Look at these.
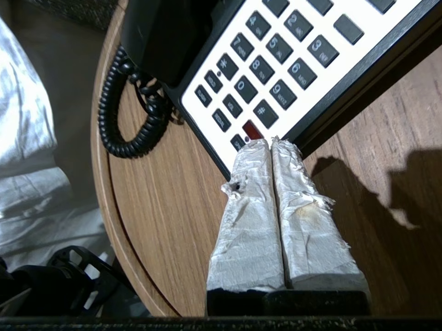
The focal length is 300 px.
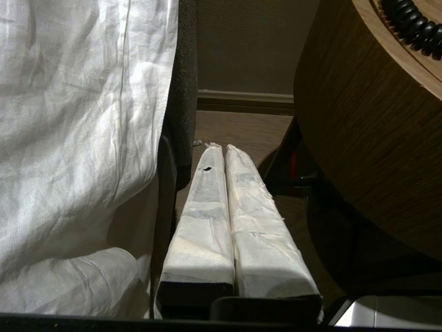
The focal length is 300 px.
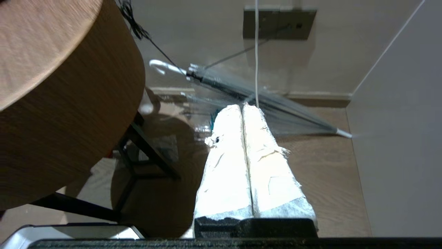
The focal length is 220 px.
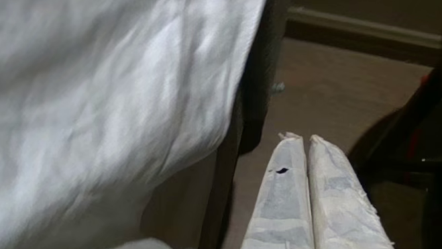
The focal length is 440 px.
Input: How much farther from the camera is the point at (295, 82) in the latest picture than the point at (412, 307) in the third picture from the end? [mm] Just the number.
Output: 424
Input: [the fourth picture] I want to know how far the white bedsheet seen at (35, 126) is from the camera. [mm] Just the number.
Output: 147
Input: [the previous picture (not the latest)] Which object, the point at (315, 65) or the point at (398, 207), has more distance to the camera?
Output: point at (315, 65)
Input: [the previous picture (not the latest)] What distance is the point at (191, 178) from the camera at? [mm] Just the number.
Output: 778
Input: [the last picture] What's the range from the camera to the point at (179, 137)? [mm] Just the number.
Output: 193
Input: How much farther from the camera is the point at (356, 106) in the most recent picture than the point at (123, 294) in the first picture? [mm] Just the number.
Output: 359
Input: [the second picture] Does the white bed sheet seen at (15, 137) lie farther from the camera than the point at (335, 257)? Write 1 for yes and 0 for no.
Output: 0
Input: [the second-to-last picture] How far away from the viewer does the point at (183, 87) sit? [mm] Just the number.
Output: 855
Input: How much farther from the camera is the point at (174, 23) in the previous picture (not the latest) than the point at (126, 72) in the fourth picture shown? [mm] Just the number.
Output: 420
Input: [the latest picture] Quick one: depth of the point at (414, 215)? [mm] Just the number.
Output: 733
